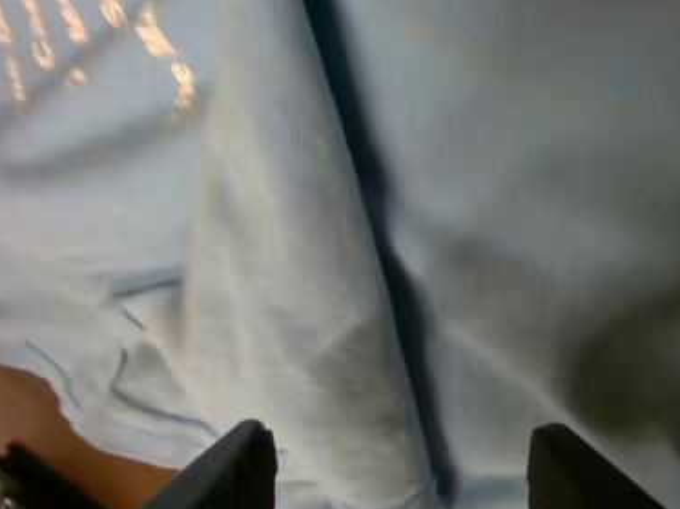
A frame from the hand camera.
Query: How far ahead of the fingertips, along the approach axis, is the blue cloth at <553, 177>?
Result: ~3.2 centimetres
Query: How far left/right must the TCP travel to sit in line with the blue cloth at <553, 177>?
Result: 2.8 centimetres right
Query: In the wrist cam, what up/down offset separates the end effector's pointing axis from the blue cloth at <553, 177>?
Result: 3.6 centimetres up
